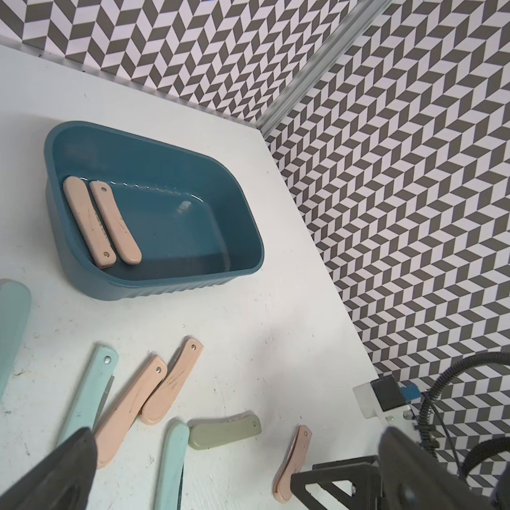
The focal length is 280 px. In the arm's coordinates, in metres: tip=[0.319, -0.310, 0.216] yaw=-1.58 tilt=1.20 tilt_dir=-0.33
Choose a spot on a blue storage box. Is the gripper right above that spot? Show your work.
Blue storage box: at (179, 197)
Where the gripper would land: (63, 465)
Gap right in the image ~ 0.061 m
Gap up in the image ~ 0.319 m
Image right, in the arm's axes = (cos(yaw), sin(yaw)) = (cos(-1.58), sin(-1.58)) = (-0.009, -1.000)
Image up, in the arm's axes = (-sin(yaw), cos(yaw)) = (1.000, -0.009)
Move = gap right * image right + gap up * image up = 0.061 * (-0.009, -1.000) + 0.319 * (1.000, -0.009) = (0.318, -0.064) m
New position = tip + move = (0.319, -0.310) + (0.318, -0.064) = (0.637, -0.374) m
Length of the move = sqrt(0.318**2 + (-0.064)**2) = 0.324 m
Lined up (within 0.02 m)? 0.324 >= 0.02, so no
